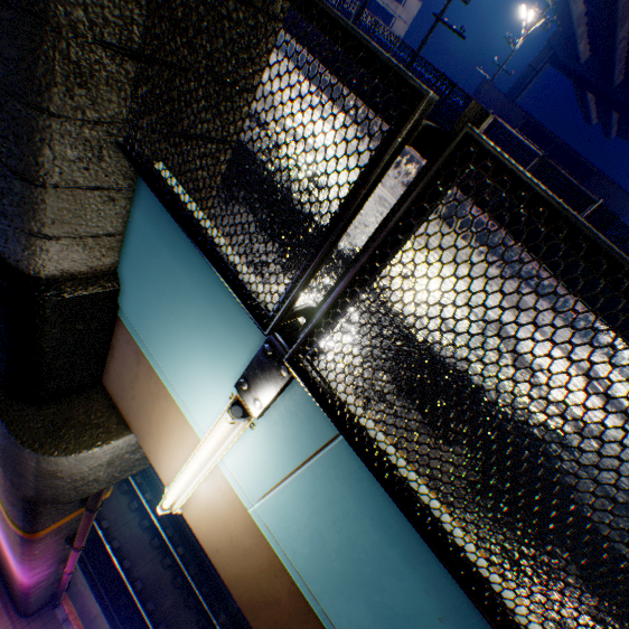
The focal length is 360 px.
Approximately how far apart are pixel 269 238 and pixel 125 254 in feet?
8.21

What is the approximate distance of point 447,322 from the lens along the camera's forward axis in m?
6.17

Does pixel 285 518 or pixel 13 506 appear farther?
pixel 13 506

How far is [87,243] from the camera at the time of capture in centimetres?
253

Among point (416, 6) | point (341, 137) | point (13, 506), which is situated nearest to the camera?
point (13, 506)

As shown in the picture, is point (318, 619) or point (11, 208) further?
point (318, 619)

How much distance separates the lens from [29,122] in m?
1.87

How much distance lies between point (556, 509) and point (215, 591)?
2072cm

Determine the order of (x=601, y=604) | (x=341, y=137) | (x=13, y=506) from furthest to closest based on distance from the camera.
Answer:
(x=341, y=137), (x=13, y=506), (x=601, y=604)

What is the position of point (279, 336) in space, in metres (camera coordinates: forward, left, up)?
(1.88, 0.18, -0.12)

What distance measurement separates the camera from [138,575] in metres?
15.6

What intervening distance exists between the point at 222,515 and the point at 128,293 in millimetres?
1949

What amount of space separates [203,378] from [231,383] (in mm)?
311

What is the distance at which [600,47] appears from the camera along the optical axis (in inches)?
1482

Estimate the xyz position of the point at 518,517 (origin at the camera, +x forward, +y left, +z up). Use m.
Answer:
(1.19, -0.71, -0.70)

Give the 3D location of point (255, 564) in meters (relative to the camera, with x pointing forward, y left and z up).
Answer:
(2.76, 0.46, -1.97)

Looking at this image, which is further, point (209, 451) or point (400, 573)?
point (209, 451)

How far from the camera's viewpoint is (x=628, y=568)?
4.27 metres

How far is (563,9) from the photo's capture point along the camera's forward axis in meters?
36.1

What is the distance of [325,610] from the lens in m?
2.27

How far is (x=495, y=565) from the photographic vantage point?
3299mm

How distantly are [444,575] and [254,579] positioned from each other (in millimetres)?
1879

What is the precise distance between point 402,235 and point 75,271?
2474 millimetres
